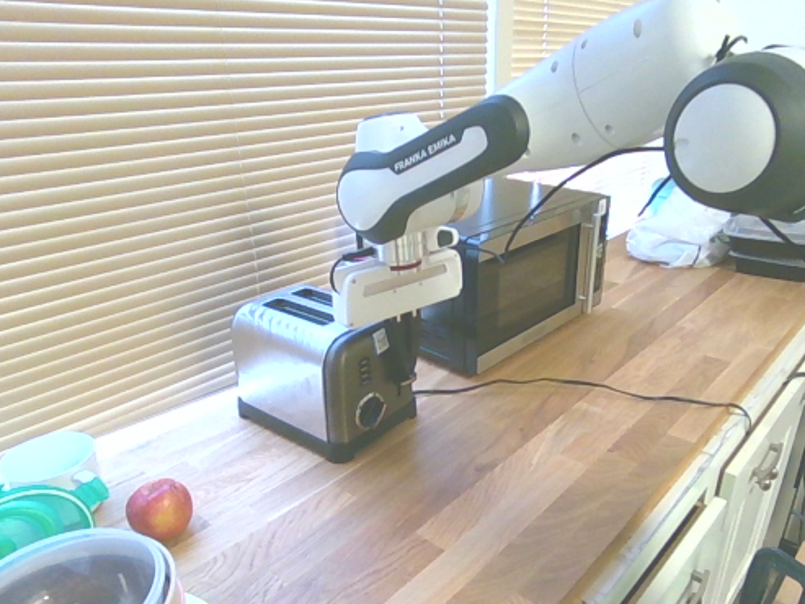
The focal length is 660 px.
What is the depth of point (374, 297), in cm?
85.6
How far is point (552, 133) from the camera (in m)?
0.58
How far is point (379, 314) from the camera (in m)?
0.87
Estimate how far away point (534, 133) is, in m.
0.58
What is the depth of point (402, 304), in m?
0.89
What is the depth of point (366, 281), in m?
0.84
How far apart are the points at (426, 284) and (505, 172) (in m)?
0.32
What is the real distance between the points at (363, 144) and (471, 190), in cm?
14.9
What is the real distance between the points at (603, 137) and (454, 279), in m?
0.40
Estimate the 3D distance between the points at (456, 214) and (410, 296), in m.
0.17
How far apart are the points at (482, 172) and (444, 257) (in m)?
0.30
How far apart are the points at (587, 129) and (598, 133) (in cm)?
1.0
